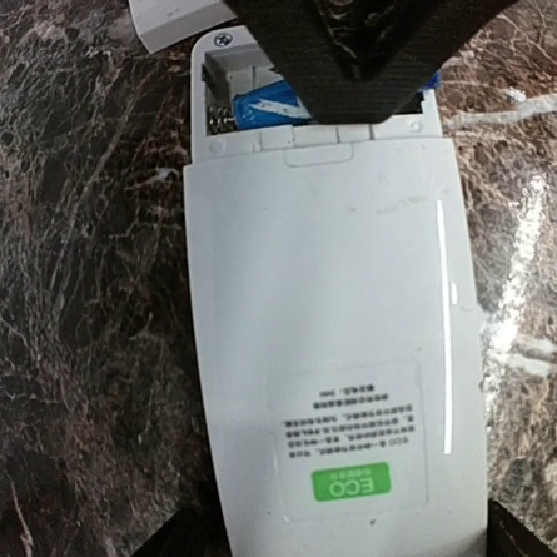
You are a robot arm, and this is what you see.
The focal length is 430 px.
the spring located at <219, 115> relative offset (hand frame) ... left 26 millimeters, up 89 millimeters, forward 28 millimeters
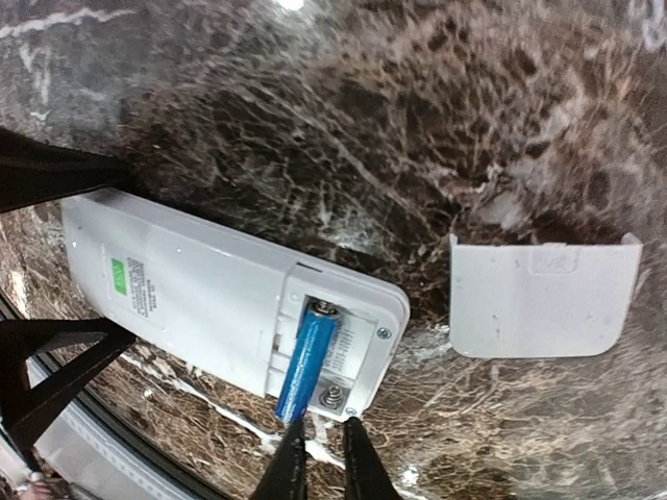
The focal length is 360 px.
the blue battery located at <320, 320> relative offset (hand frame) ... left 1 millimeter, up 26 millimeters, forward 20 millimeters
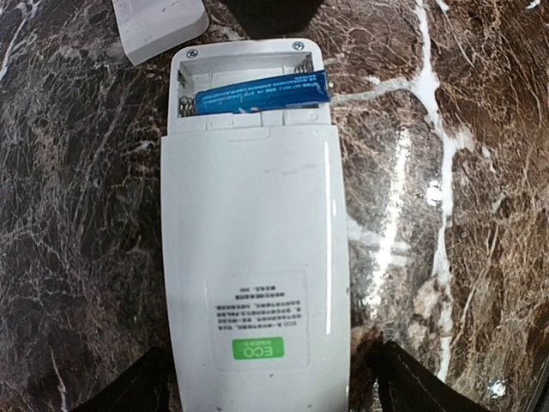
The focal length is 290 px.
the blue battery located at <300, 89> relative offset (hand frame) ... right 7 millimeters, up 85 millimeters, forward 24 millimeters
